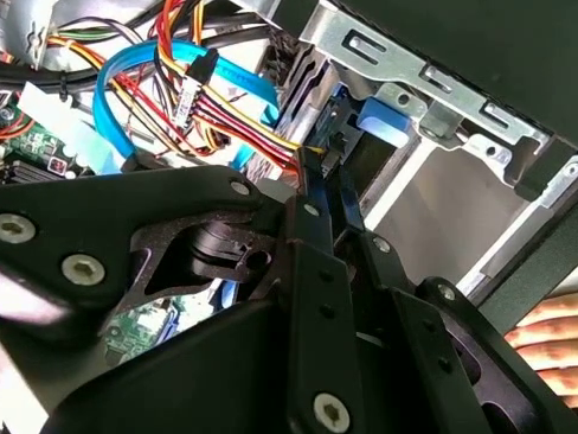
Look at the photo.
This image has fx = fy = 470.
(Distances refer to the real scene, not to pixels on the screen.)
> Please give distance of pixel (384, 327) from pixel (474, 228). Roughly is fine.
I'd say 13 cm.
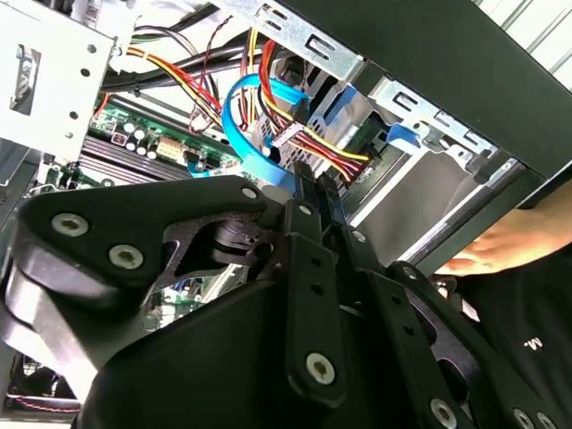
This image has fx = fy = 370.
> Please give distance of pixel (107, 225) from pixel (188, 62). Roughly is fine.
I'd say 21 cm.
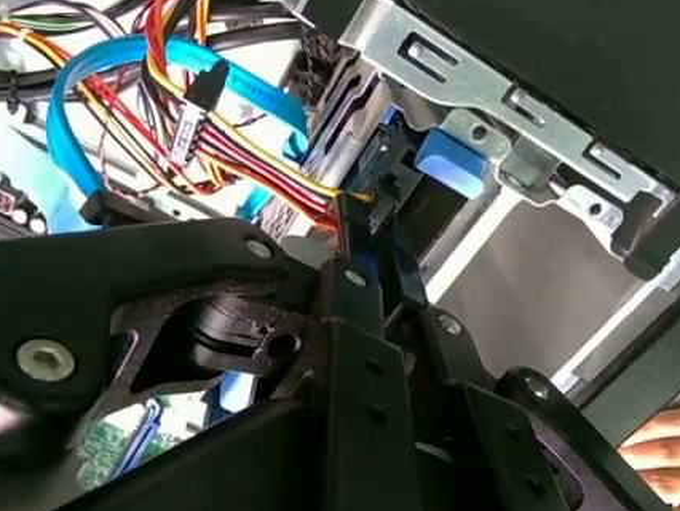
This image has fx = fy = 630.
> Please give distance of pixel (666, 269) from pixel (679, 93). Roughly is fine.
I'd say 5 cm.
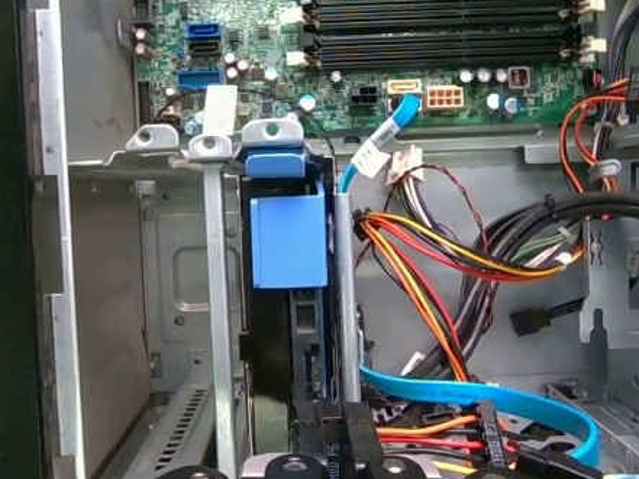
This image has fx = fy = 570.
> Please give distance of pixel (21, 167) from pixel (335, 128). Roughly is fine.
I'd say 19 cm.
